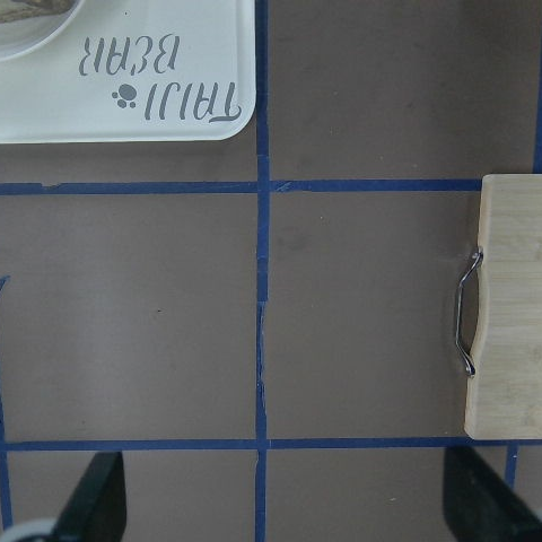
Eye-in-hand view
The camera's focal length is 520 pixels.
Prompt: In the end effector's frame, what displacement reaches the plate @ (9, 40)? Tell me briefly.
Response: Move the gripper 20.4 centimetres left, 22.2 centimetres up and 28.9 centimetres forward.

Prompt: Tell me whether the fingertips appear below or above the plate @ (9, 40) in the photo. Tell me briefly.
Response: In the photo, the fingertips are below the plate @ (9, 40).

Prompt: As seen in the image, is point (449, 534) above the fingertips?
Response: No.

